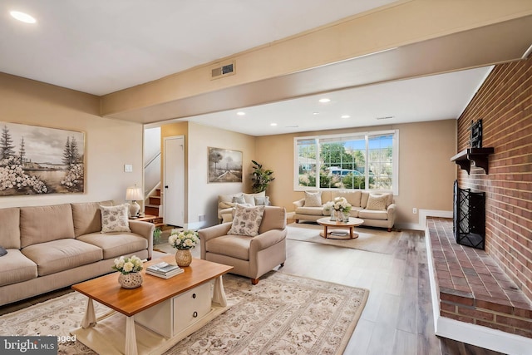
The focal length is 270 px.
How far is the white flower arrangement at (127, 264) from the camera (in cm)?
209.2
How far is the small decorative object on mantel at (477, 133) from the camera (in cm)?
351.8
